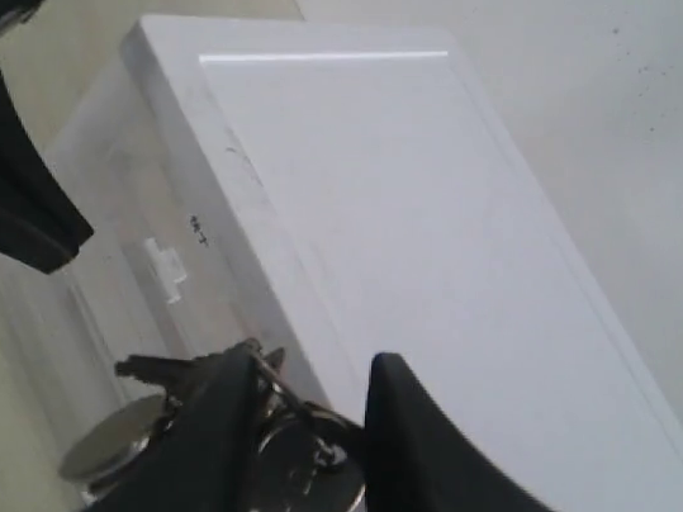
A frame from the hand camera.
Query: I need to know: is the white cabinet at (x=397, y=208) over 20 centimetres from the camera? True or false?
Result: True
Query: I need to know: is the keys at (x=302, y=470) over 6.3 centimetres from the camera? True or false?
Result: True
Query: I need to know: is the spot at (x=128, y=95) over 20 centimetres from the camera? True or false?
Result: True
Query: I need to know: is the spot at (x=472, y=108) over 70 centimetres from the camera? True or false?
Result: False
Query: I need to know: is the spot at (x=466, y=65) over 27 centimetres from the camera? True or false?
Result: True
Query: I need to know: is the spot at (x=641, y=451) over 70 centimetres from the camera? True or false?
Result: False
